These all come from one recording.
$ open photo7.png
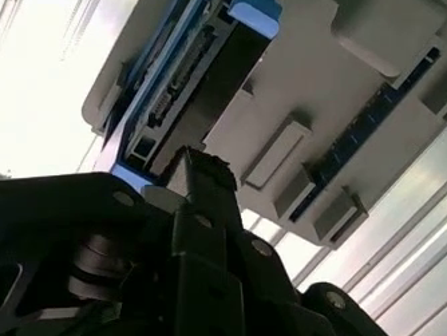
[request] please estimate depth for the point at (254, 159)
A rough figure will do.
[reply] approximately 14 inches
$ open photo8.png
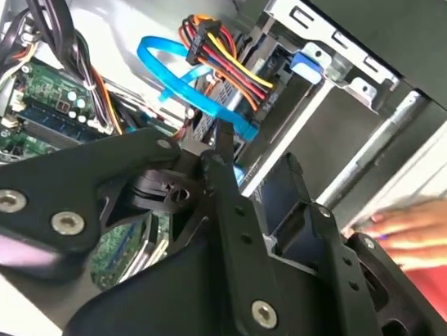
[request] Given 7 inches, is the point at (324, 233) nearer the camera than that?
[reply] yes
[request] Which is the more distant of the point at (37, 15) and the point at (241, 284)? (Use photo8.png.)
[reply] the point at (37, 15)
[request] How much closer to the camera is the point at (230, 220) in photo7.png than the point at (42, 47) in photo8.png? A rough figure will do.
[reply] 6 inches
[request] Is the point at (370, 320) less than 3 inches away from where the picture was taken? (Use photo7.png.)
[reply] no
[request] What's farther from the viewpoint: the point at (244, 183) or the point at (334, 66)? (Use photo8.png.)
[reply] the point at (244, 183)
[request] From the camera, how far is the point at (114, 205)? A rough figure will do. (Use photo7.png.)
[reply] approximately 4 inches
